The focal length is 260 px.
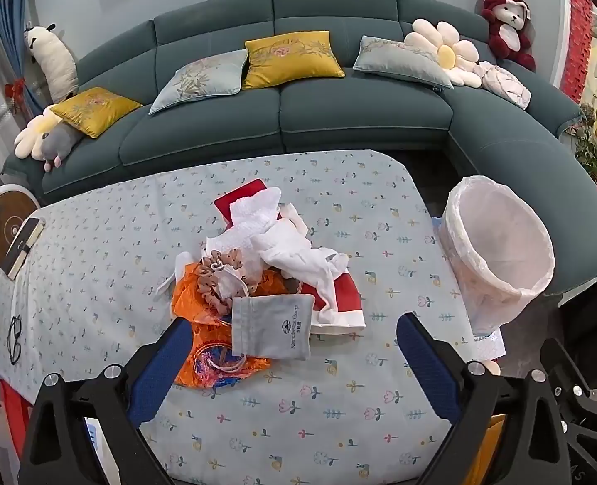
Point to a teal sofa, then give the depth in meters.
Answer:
(292, 109), 0.822 meters

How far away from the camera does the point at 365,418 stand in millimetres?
228

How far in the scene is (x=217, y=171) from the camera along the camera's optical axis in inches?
20.33

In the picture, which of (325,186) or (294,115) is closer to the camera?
(325,186)

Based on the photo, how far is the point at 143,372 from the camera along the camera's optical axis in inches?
2.59

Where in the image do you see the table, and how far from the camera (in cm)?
(334,409), 23.9 cm

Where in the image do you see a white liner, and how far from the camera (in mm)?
(500, 247), 446 mm

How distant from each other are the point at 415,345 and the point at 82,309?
0.499 metres

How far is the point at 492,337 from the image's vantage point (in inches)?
17.83

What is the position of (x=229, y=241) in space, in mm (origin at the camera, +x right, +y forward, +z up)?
(-84, 308, 2)

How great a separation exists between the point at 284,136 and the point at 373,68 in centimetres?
48.6

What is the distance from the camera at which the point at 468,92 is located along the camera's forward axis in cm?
86.2

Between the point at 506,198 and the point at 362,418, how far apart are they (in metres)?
0.479

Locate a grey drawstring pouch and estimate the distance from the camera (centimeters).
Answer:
[270,326], 27.7 centimeters

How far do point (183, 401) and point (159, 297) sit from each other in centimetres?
16.1

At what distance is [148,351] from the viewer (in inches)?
2.98

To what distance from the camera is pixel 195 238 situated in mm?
404

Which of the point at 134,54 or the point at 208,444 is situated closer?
the point at 208,444

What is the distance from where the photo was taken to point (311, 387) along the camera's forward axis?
0.257 meters

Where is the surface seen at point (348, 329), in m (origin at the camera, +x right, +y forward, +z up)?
(0.057, 0.275, -0.098)

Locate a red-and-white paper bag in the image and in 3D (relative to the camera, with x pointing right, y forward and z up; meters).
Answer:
(340, 305), at (0.048, 0.284, -0.072)

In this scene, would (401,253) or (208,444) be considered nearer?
(208,444)

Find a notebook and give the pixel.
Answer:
(24, 247)
